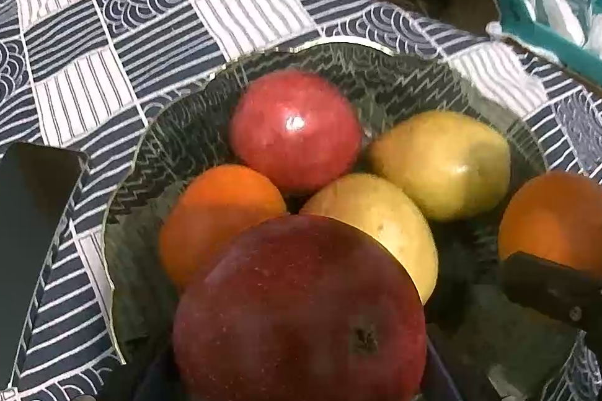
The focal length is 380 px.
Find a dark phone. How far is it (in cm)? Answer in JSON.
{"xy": [8, 268], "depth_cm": 17.9}
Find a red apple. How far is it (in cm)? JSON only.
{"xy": [296, 129], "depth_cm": 17.0}
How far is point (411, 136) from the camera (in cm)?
18.4
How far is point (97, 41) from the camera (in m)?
0.25
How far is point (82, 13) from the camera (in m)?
0.25
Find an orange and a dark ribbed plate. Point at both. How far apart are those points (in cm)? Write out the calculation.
Orange: pixel (212, 222), depth ~ 15.6 cm
Dark ribbed plate: pixel (188, 132), depth ~ 20.0 cm
Difference across the image ~ 5.6 cm
Depth difference = 20.0 - 15.6 = 4.4 cm
Total distance = sqrt(difference across the image**2 + depth difference**2) = sqrt(5.6**2 + 4.4**2) = 7.1 cm
